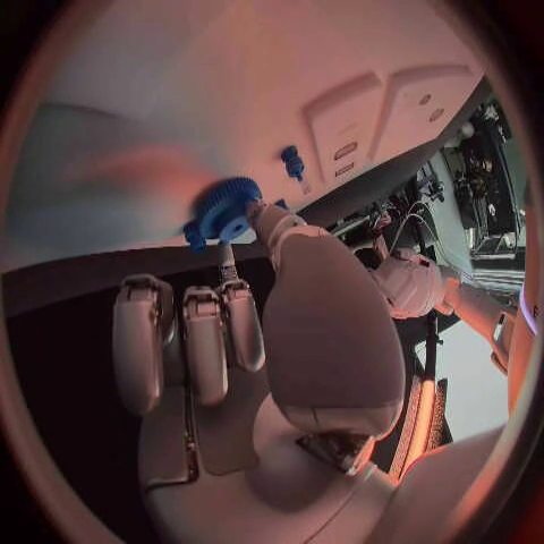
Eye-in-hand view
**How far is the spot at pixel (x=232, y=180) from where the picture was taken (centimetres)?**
roughly 10.8 centimetres

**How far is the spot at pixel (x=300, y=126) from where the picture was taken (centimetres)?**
roughly 8.2 centimetres

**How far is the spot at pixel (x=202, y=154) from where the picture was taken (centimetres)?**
roughly 7.4 centimetres

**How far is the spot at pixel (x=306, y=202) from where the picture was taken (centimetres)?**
roughly 22.6 centimetres

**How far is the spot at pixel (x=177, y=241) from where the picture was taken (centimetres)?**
roughly 15.5 centimetres

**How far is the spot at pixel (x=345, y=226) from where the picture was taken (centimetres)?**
roughly 137.8 centimetres

